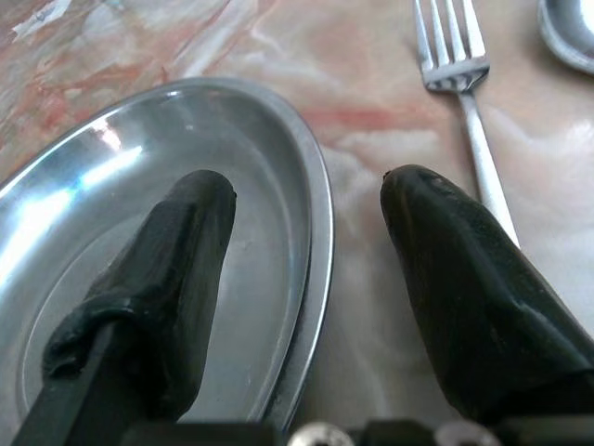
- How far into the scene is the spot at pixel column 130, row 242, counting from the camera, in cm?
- roughly 7 centimetres
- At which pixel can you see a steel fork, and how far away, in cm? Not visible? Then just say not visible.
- column 459, row 78, 13 centimetres
